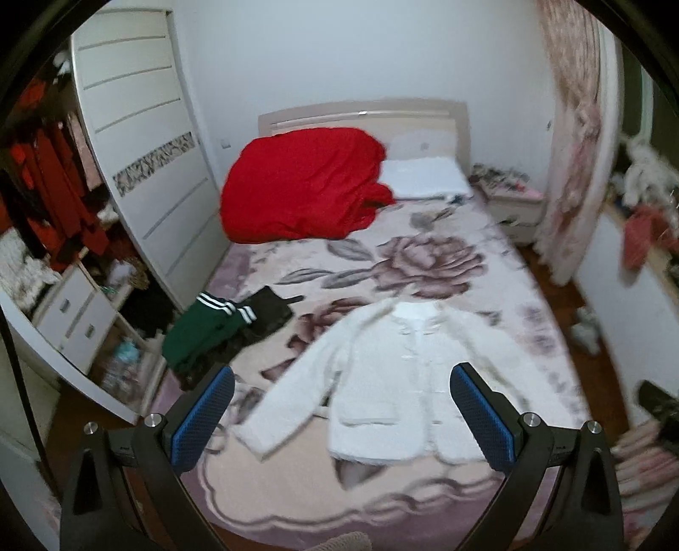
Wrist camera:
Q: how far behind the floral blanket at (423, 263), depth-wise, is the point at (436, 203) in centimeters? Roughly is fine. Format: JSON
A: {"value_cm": 29}
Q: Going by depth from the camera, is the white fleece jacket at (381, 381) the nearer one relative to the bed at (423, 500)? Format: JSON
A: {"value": false}
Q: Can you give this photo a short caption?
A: Clothes laid out on a bed
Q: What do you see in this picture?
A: I see a bedroom where a white jacket, a dark green garment with white stripes and a bundled red cover lie on a floral-covered bed, beside an open wardrobe full of clothes, with my two gripper fingers in the foreground.
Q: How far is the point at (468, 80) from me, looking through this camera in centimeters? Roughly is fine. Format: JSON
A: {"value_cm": 108}
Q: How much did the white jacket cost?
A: I can't tell the jacket's price from the photo.
